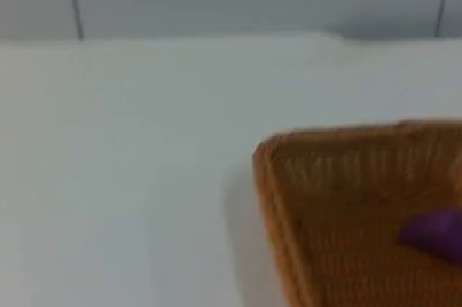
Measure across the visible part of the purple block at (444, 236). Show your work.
Real span ≈ 3.8 cm
Endpoints: (437, 256), (455, 209)
Span in pixels = √((455 - 437)² + (256 - 209)²) = 50 px
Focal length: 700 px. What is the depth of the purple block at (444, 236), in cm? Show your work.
Distance from the camera = focal length · real span / span in pixels = 700 · 3.8 / 50 = 53.2 cm
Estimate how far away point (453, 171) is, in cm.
58.6
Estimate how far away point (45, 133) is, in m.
0.68
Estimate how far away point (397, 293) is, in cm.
51.6
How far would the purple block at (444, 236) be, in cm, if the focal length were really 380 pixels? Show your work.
Distance from the camera = focal length · real span / span in pixels = 380 · 3.8 / 50 = 28.9 cm
